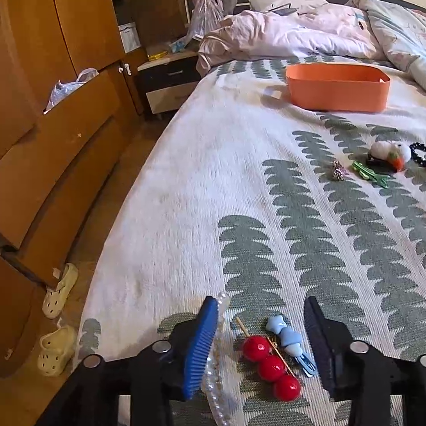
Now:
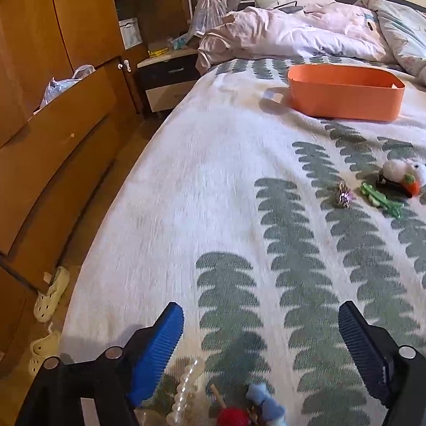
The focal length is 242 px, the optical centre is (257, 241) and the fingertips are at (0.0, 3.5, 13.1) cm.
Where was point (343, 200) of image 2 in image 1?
[337, 174]
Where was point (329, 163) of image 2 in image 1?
[324, 147]
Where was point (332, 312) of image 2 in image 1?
[333, 258]
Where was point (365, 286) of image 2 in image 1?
[359, 239]
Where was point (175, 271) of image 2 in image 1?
[199, 231]
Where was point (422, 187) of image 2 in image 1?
[405, 163]
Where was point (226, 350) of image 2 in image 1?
[246, 290]
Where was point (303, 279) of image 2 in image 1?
[307, 234]
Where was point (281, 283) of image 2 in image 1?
[290, 237]
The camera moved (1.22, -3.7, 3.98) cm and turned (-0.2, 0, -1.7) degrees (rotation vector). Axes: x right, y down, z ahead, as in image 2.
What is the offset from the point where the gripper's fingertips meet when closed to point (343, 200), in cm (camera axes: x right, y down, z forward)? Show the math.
In image 1: (337, 174)
Lens distortion: too large to triangulate
Estimated depth ≈ 22.9 cm
Right of the camera ≈ 8.6 cm
Down from the camera ≈ -4.0 cm
Offset = (right, down, depth) - fingertips = (8.6, -4.0, 22.9) - (0.0, 3.5, 13.1) = (8.6, -7.5, 9.8) cm
Between the fingers? no
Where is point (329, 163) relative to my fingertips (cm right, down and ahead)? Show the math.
In image 1: (324, 147)
Lens distortion: too large to triangulate
Estimated depth ≈ 28.5 cm
Right of the camera ≈ 9.1 cm
Down from the camera ≈ -9.9 cm
Offset = (right, down, depth) - fingertips = (9.1, -9.9, 28.5) - (0.0, 3.5, 13.1) = (9.1, -13.4, 15.4) cm
Between the fingers? no
